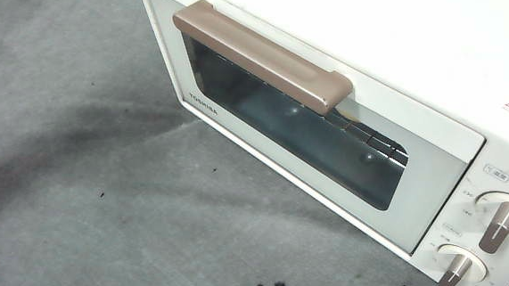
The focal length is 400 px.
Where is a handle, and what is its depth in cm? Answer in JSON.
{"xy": [317, 88], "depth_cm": 23.8}
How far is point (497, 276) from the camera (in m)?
0.280
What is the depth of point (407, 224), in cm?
31.8
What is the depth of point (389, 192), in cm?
30.5
